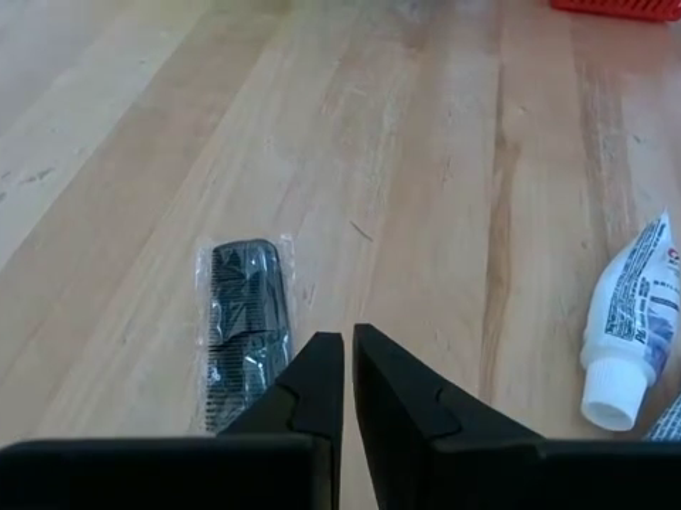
<question>Please estimate how far the wrapped black comb at (247, 319) lies from pixel (251, 84).</question>
<answer>14.5 cm.</answer>
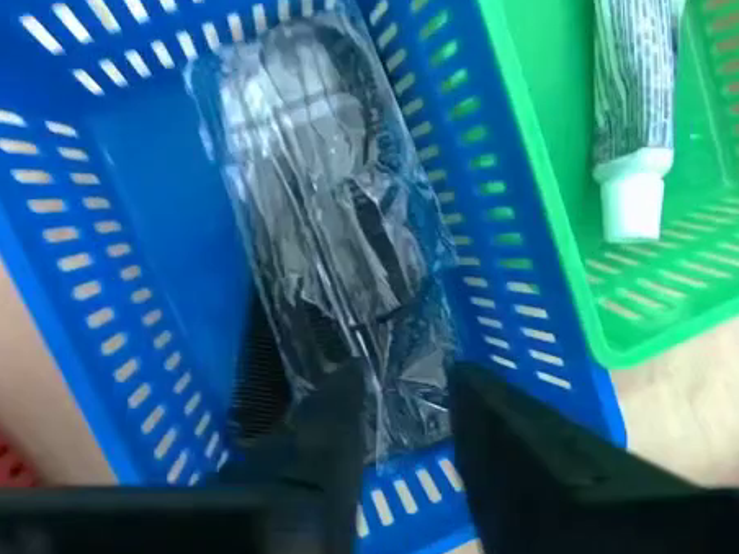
<question>Please estimate how far the blue tray at (72, 236) lies from the white-green tube at (631, 111).</question>
<answer>16.3 cm.</answer>
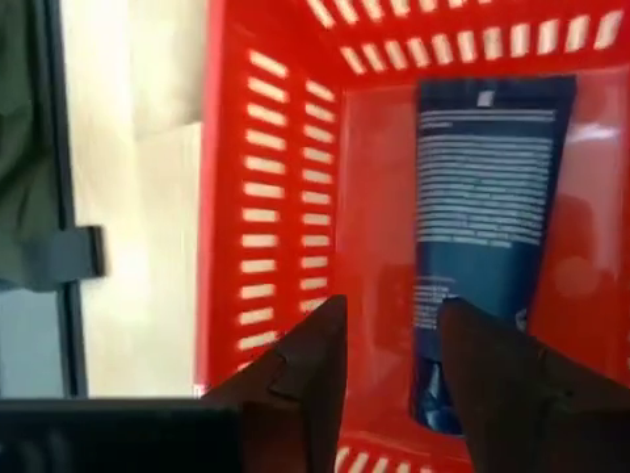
<question>Please estimate how far the dark blue tube at (486, 225) lies from pixel (286, 271).</question>
<answer>6.6 cm.</answer>
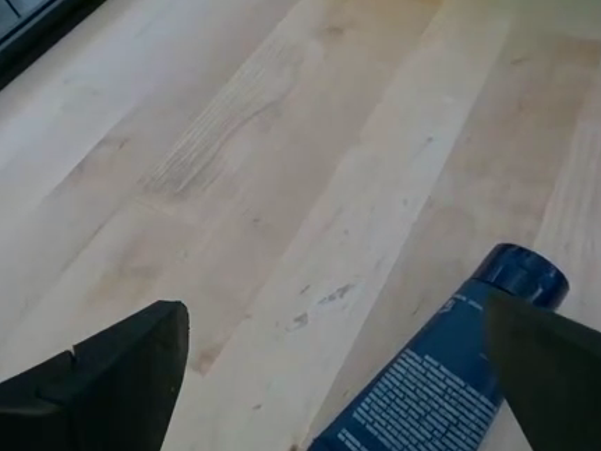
<question>Please estimate how far the dark blue tube at (434, 381) lies from pixel (452, 415).</question>
<answer>1.1 cm.</answer>
